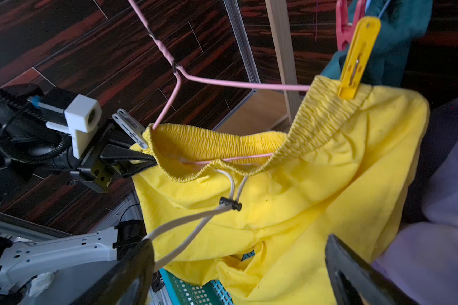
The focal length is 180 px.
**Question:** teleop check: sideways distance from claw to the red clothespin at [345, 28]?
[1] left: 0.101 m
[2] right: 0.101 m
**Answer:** 2

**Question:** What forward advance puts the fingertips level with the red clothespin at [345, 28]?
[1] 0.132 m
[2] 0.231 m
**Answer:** 1

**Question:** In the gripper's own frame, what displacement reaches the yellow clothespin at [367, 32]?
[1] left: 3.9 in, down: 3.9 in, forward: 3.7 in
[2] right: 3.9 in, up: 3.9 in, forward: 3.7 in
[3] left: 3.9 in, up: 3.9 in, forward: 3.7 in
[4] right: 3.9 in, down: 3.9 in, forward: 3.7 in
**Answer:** 2

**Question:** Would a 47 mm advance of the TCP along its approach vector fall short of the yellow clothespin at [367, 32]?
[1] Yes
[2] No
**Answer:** 1

